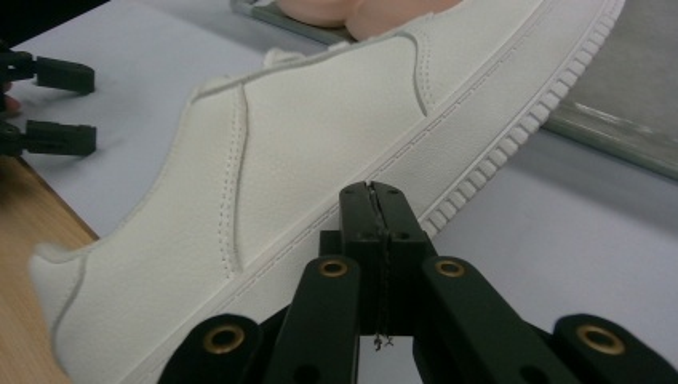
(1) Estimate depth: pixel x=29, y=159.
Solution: Depth: 272 millimetres.
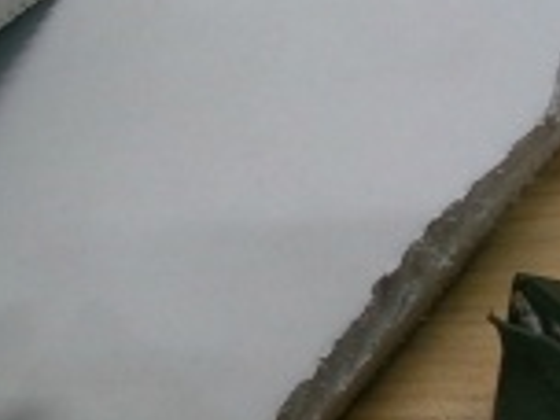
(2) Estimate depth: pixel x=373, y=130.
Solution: Depth: 128 millimetres.
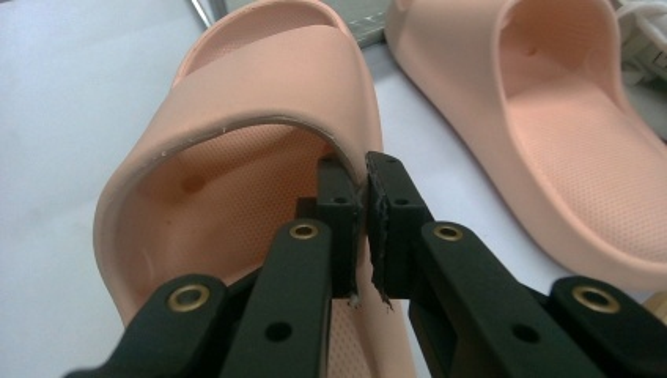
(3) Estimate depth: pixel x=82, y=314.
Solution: Depth: 175 millimetres.
